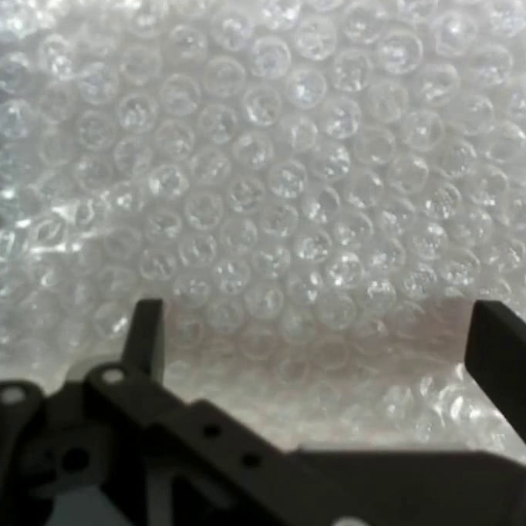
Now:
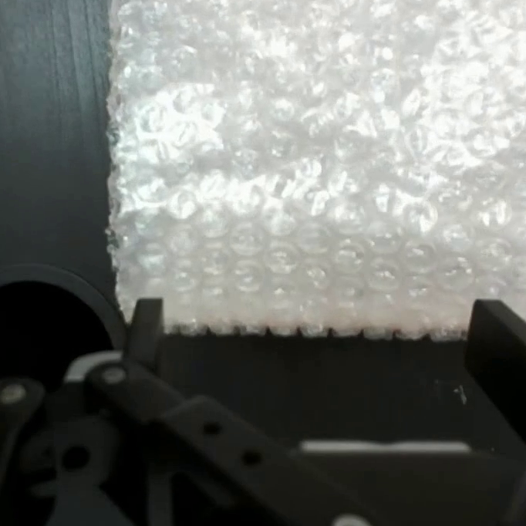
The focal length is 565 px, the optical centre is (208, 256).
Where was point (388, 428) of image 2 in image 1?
hidden
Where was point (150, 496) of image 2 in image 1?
on the gripper
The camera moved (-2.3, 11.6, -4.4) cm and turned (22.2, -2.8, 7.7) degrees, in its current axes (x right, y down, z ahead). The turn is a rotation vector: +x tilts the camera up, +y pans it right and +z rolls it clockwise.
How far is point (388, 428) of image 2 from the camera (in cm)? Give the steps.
Match in image 1: hidden, so can't triangulate
Depth: about 24.3 cm
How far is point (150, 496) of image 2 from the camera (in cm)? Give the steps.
Match in image 1: it moves with the camera, so can't triangulate
Depth: about 9.7 cm
